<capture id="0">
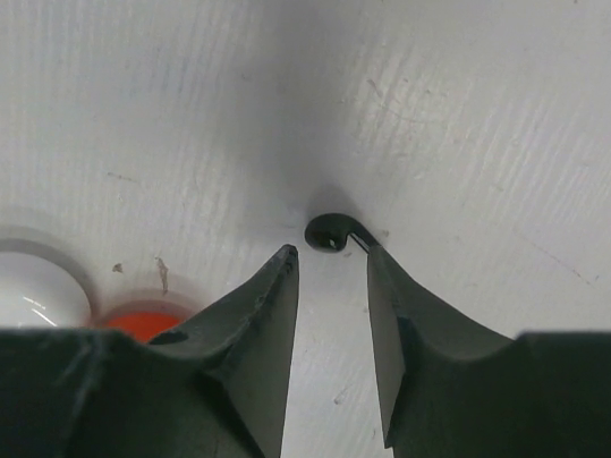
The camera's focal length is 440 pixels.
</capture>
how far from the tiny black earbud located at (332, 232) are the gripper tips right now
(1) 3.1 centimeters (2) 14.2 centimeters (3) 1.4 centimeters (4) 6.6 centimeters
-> 3
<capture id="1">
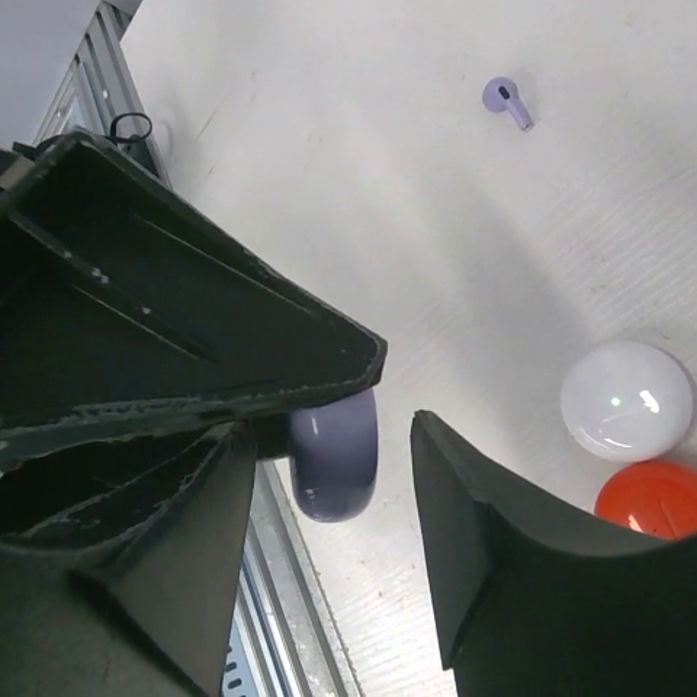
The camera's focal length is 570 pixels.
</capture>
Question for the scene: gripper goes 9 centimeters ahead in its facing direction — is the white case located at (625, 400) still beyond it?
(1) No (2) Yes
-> 1
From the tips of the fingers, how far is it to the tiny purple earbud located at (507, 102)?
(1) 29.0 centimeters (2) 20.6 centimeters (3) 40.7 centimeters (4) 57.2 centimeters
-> 2
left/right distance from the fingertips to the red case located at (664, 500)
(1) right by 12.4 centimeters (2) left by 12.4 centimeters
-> 1
